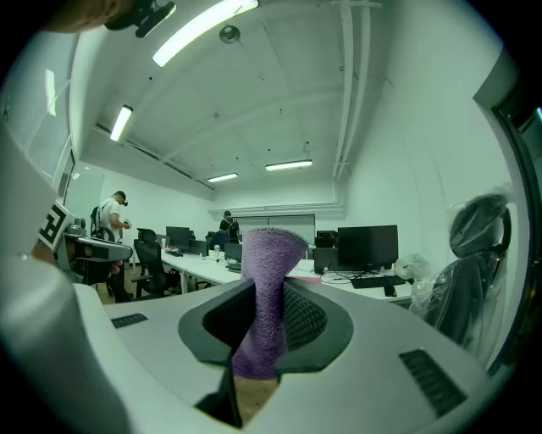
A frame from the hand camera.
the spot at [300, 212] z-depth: 445.1 cm
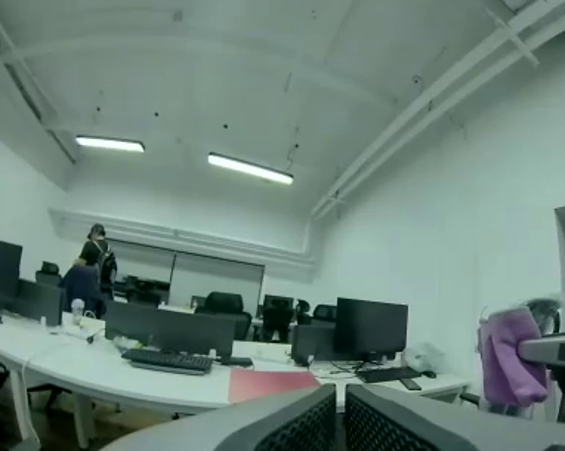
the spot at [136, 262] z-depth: 419.7 cm
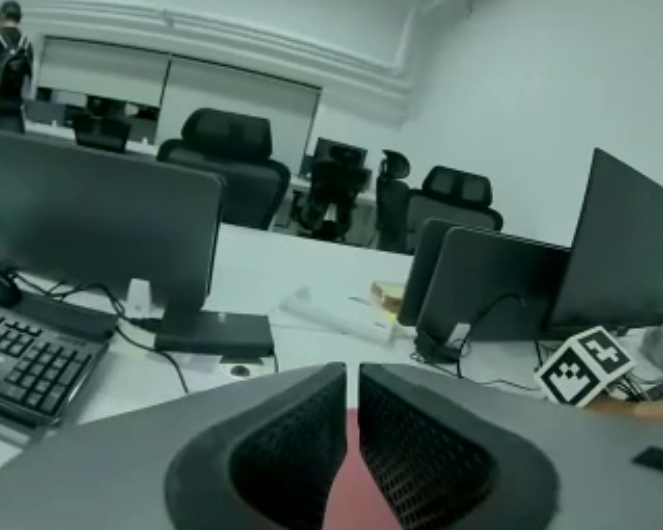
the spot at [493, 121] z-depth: 185.4 cm
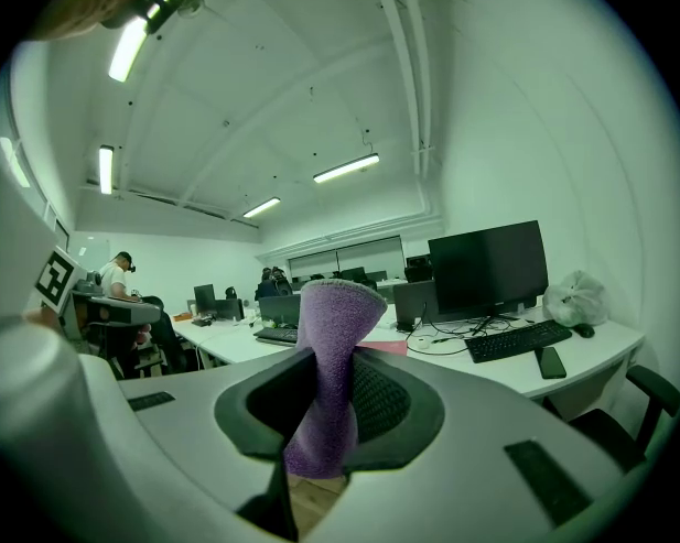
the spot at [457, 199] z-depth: 213.9 cm
